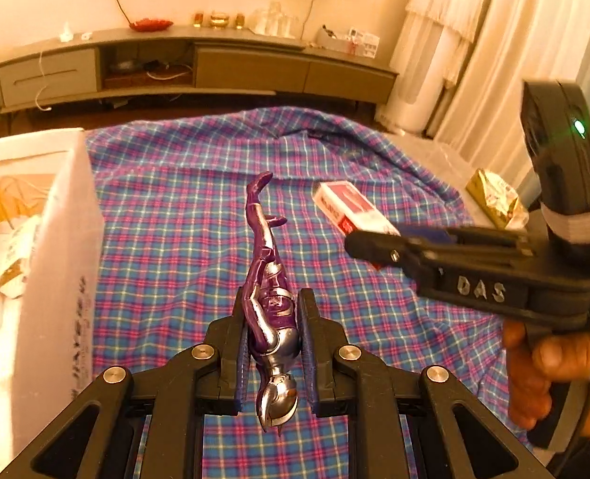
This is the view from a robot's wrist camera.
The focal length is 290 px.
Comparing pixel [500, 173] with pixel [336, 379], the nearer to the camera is pixel [336, 379].
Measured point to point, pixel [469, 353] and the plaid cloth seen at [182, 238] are 0.322m apart.
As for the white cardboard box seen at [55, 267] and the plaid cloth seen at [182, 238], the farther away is the plaid cloth.
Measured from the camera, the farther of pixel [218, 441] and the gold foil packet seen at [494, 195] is the gold foil packet seen at [494, 195].
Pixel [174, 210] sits 0.307m from the camera.
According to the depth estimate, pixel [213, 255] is 0.281m from the camera.
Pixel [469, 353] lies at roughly 0.247m from the camera.
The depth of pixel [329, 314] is 0.268m.
